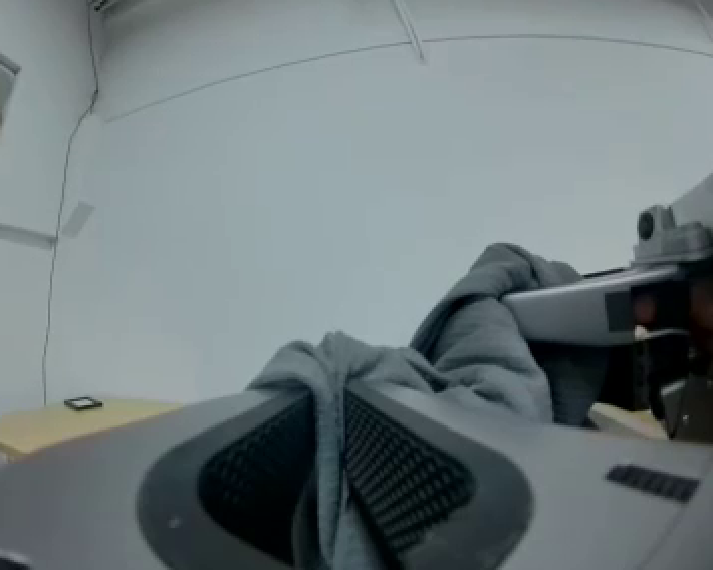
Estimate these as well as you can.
Distance of the point at (43, 283) from the lens? No need to be exact.
957 mm
What depth does the camera see the point at (272, 241) at? No need to be exact.
1081 mm
the depth at the point at (258, 123)? No need to be exact.
1089 mm
What is the depth value of the point at (157, 95)? No need to be exact.
1106 mm
Range to the point at (348, 101)? No need to be exact.
1080 mm
The point at (438, 87) — depth? No need to be exact.
1070 mm
Need depth of the point at (312, 25) from the camera. No need to be exact.
1090 mm
